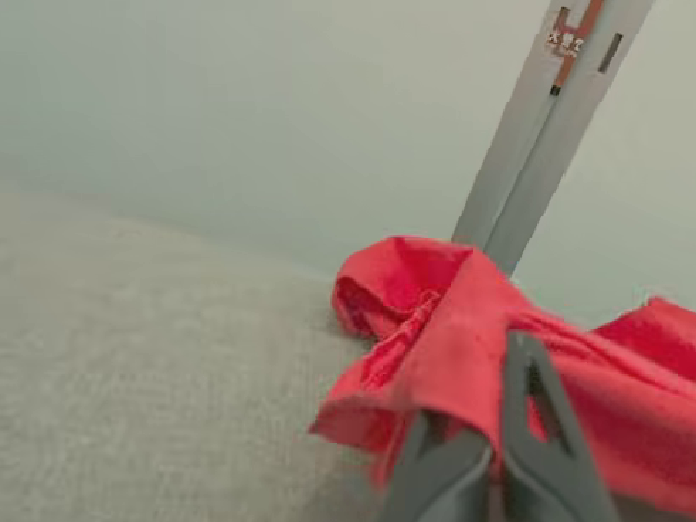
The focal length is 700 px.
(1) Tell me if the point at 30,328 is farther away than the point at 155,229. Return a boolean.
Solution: false
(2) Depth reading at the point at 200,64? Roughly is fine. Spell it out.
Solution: six hundred fourteen millimetres
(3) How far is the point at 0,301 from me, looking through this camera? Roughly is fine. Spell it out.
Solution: two hundred eighty-five millimetres
